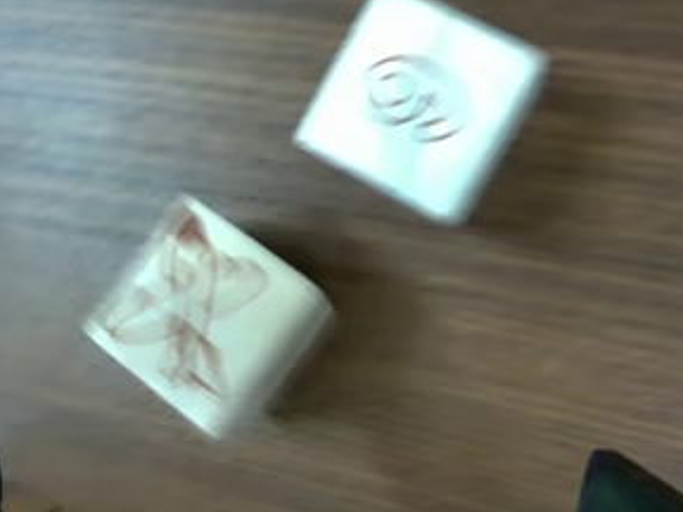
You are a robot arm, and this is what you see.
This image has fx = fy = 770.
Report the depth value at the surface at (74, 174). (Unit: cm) approximately 17.0 centimeters
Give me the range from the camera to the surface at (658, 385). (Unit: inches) approximately 5.8 inches
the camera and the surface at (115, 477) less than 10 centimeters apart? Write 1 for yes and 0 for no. 0
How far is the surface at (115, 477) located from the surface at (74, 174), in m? approximately 0.068 meters
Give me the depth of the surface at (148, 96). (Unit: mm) approximately 166 millimeters
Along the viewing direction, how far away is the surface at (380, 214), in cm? approximately 15.6 centimeters
